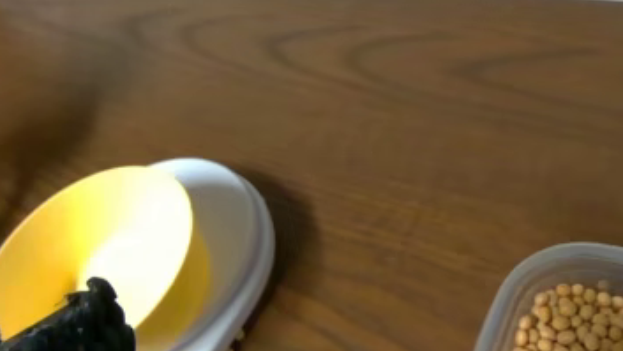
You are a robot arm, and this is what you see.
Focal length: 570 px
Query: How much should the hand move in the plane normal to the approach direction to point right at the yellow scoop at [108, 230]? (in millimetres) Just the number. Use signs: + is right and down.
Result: [-173, 130]
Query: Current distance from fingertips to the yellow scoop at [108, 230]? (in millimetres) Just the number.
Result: 301
